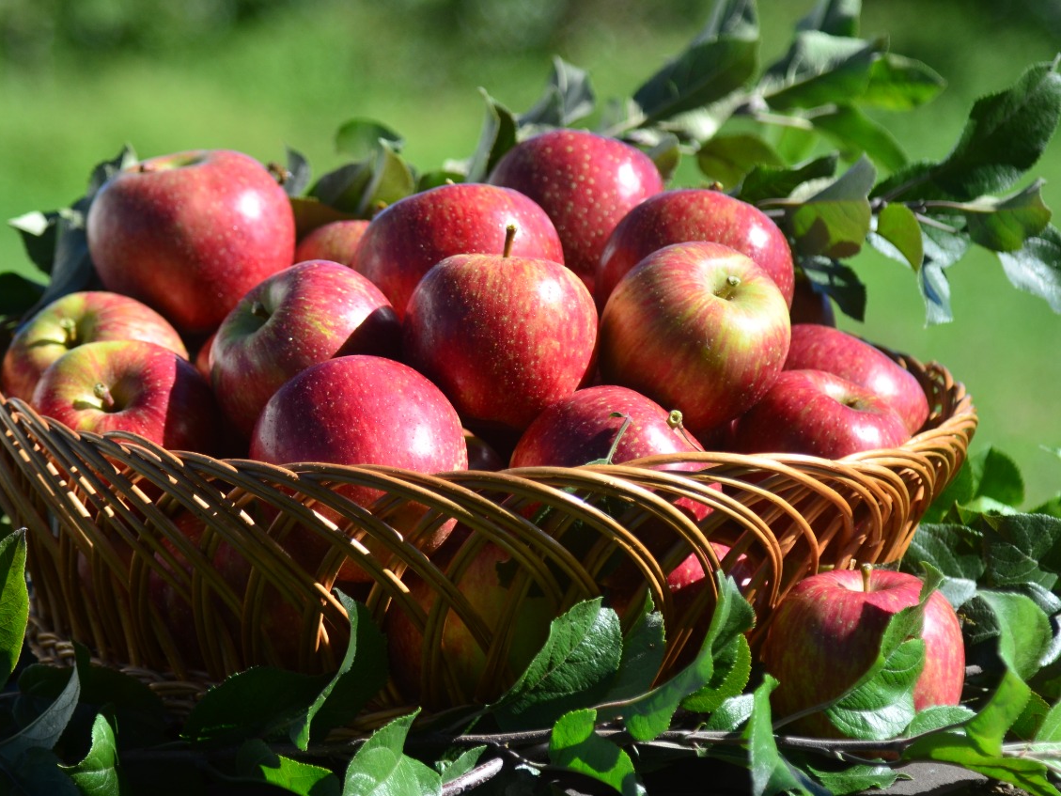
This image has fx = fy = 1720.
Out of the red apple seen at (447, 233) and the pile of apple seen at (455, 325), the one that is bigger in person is the pile of apple.
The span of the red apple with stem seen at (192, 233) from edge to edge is 8 centimeters.
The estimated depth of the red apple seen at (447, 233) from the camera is 65 centimeters.
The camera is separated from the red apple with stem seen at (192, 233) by 71 centimeters.
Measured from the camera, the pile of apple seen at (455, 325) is 59 centimeters away.
